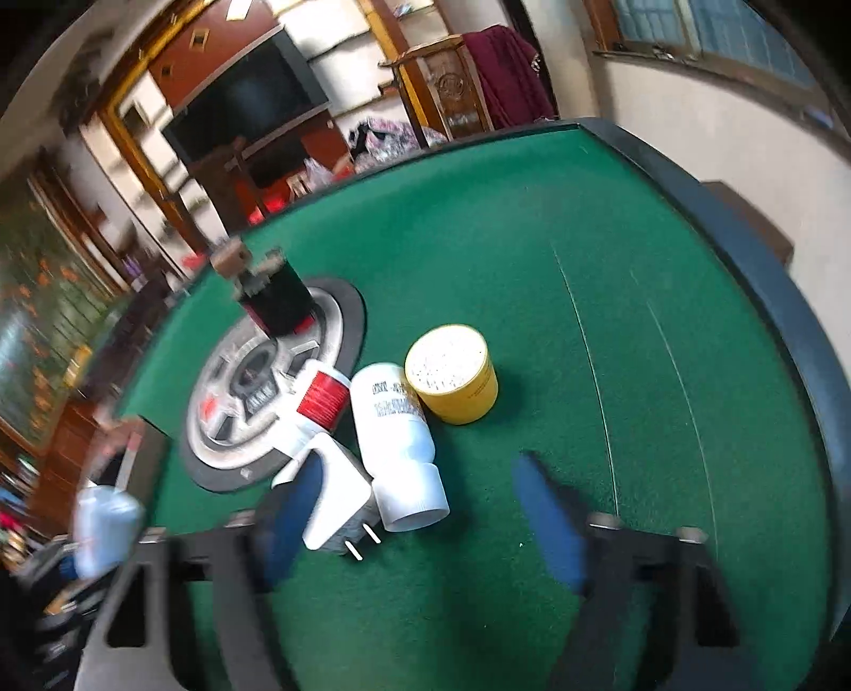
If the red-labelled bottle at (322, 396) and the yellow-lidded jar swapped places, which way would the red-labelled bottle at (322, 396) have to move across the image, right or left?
right
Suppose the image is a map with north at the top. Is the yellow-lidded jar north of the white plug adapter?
yes
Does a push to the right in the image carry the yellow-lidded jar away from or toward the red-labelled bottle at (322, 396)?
away from
